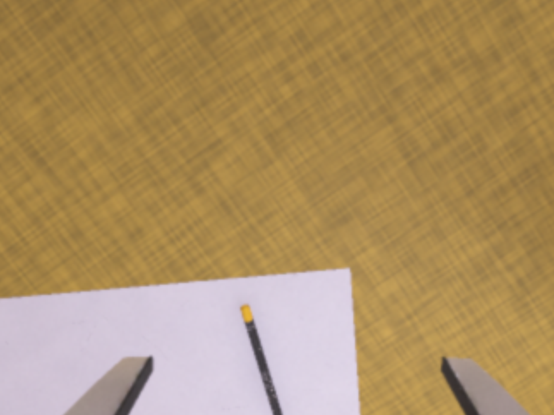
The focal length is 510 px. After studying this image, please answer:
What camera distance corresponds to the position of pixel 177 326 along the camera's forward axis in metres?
0.42

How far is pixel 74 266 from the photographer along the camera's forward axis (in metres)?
0.41

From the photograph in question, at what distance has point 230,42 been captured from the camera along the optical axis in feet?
1.25

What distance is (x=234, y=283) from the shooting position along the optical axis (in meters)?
0.41

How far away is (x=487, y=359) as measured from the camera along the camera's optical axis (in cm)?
42.3

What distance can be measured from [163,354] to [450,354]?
0.778 feet

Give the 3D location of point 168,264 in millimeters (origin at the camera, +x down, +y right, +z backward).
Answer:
(46, -86, -410)

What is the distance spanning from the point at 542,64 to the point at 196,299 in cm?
32.4

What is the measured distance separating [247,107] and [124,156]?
0.10 m

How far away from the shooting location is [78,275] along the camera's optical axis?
0.41 meters

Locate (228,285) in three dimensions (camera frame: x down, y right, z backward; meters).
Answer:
(0.063, -0.039, -0.412)

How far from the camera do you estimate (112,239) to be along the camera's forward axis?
1.333 ft

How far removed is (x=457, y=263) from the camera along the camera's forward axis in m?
0.41

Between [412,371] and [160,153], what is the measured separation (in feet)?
0.89

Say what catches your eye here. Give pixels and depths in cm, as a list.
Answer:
- pencil [263, 369]: 41.7 cm
